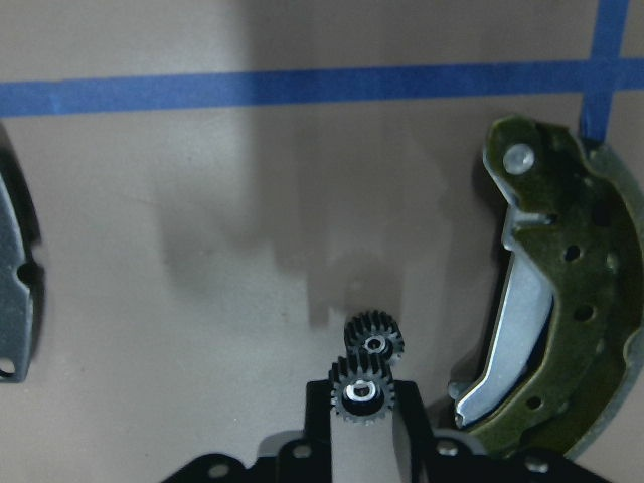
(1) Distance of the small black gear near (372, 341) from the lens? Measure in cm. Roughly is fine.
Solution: Somewhere near 17 centimeters.
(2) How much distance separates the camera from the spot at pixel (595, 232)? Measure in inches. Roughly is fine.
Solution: Somewhere near 6 inches.
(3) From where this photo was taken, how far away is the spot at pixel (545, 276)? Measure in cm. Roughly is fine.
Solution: Depth: 16 centimeters.
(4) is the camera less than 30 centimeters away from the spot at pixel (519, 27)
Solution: yep
